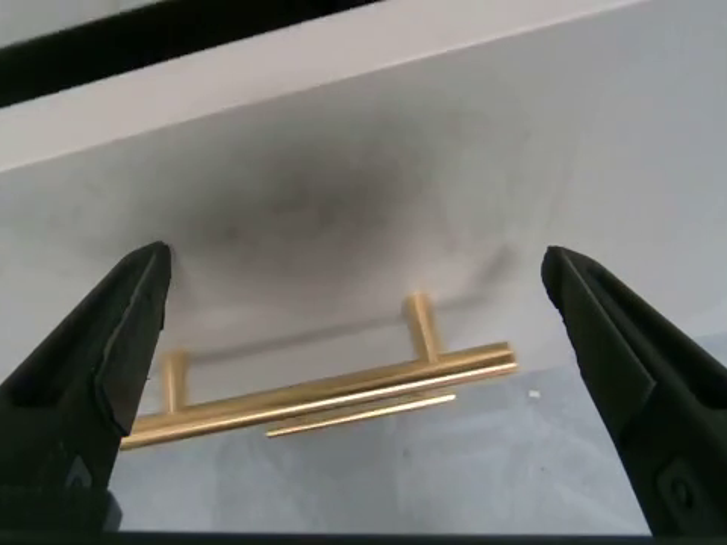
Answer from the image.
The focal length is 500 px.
The distance from the camera to the surface at (409, 435) is 0.615 m.
Relative to the camera, the surface at (368, 476) sits at a depth of 0.604 m.
The scene depth at the surface at (303, 462) is 0.616 m.
Measured in 3D, the distance from the surface at (146, 495) to the surface at (409, 435) is 0.352 m.
